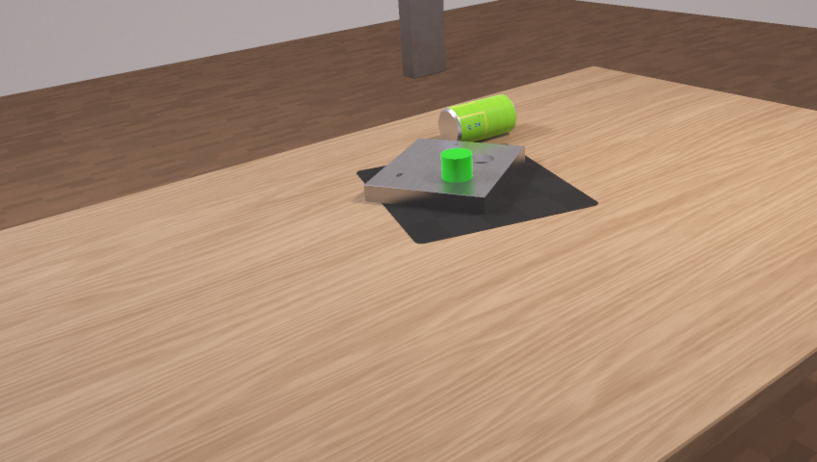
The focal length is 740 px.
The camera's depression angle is 26°.
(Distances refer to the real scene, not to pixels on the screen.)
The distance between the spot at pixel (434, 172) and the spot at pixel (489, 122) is 210 millimeters.
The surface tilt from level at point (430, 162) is 0°.
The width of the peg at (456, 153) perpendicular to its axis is 44 millimeters.
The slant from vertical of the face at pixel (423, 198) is 0°.
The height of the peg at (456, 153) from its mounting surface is 35 millimeters.
